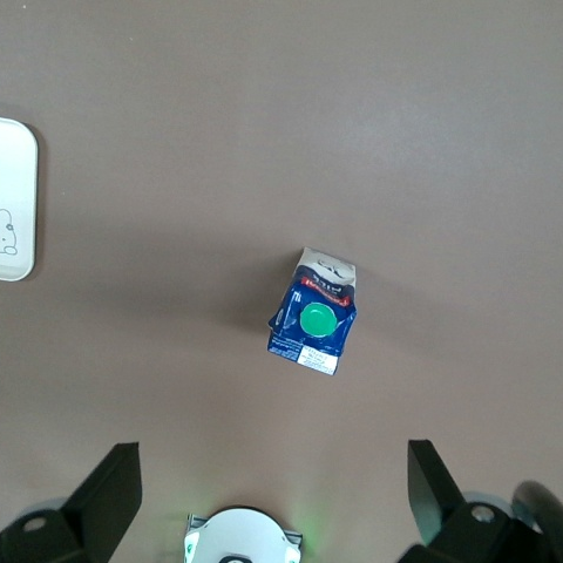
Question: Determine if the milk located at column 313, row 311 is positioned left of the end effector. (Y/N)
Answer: N

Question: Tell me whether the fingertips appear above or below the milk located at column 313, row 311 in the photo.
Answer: The fingertips appear below the milk located at column 313, row 311 in the photo.

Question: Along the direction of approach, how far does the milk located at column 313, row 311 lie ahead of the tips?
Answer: 276 mm along the approach axis.

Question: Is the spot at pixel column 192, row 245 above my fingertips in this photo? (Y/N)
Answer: Y.

